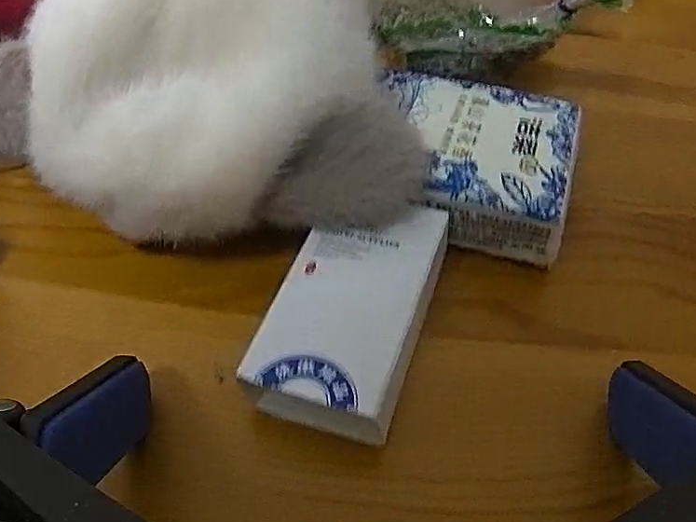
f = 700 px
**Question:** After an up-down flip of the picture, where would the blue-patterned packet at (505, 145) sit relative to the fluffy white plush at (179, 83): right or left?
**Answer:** right

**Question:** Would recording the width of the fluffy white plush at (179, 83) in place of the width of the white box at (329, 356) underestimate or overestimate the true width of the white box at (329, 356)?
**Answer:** overestimate

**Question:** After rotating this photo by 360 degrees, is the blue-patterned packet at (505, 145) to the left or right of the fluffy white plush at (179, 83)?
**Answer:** right

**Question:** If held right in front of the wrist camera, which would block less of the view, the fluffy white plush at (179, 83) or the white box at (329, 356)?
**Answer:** the white box

